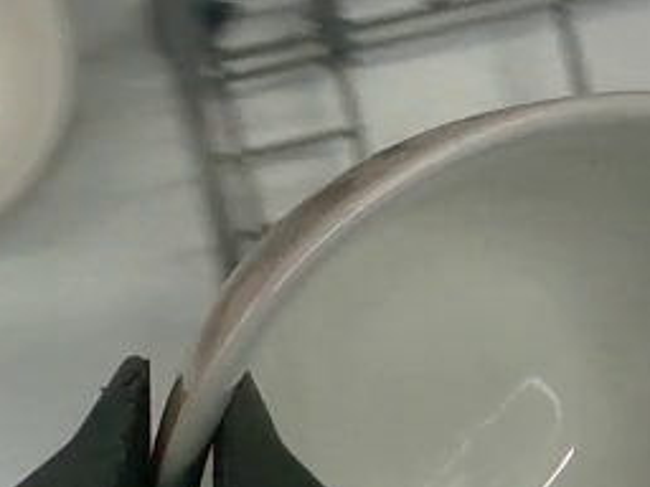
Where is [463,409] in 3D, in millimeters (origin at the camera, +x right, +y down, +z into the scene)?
(26, 31, 187)

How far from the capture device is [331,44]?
1.316 ft

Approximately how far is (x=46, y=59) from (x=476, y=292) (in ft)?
0.581

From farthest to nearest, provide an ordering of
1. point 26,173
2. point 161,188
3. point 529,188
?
point 161,188
point 26,173
point 529,188

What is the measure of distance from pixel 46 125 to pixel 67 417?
0.461 feet

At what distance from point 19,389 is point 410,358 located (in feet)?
0.813

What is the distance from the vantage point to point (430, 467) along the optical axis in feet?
0.608

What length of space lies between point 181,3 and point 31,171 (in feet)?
0.400

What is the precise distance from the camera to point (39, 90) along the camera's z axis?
12.16 inches

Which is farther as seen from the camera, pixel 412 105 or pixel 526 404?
pixel 412 105

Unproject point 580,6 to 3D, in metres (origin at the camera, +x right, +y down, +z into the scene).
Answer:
(0.103, -0.096, 0.415)

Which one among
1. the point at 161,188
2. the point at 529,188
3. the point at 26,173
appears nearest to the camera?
the point at 529,188

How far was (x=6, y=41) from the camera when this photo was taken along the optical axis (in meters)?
0.323

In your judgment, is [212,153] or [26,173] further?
[212,153]

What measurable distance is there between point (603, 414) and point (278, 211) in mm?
227

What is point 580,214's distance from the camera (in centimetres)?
17.4

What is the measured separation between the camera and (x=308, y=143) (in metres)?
0.402

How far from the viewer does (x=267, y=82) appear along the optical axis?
399 mm

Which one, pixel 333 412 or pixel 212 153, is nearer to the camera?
pixel 333 412

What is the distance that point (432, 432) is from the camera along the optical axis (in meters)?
0.186

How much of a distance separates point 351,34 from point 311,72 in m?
0.022

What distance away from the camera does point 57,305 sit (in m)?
0.387

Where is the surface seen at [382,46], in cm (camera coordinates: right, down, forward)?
(2.2, -7.9, 40.4)
